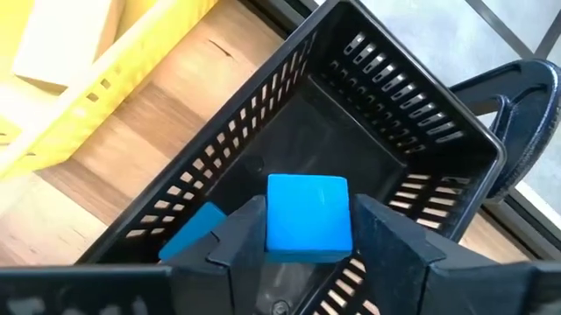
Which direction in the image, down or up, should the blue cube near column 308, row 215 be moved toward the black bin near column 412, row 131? Up.
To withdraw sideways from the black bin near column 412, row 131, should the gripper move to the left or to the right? Left.
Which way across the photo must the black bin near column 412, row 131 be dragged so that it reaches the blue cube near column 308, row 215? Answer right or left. Left.
